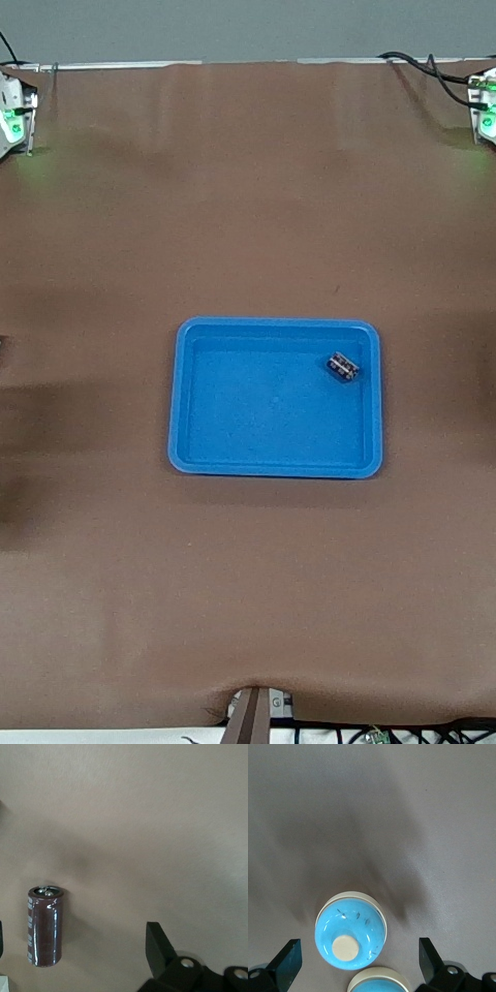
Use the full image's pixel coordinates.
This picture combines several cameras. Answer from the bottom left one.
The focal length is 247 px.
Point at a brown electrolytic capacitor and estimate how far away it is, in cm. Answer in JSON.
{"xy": [44, 926], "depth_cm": 19.8}
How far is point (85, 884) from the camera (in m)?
0.216
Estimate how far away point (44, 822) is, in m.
0.211
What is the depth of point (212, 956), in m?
0.211
